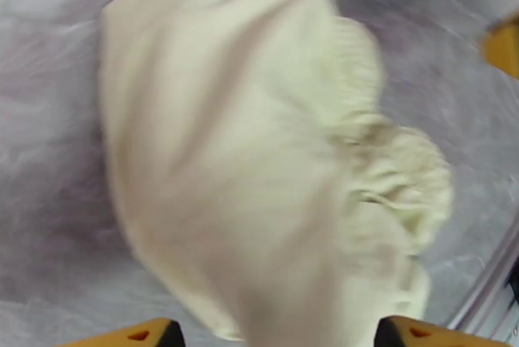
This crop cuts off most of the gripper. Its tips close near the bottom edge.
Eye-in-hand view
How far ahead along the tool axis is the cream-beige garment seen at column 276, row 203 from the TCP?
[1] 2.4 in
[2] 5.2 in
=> 1
